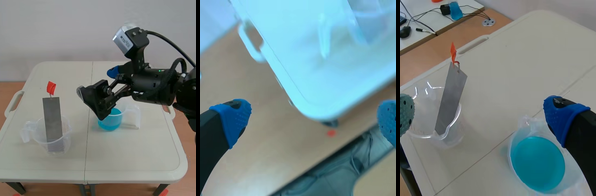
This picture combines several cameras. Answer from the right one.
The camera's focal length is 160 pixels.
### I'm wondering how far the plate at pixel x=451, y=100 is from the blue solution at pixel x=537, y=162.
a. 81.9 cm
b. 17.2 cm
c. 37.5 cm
b

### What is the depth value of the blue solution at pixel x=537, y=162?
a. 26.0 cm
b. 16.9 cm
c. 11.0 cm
a

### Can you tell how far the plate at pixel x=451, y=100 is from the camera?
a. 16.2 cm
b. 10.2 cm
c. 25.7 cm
c

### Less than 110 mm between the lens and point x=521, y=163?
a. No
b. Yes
a

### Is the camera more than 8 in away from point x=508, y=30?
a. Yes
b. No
a

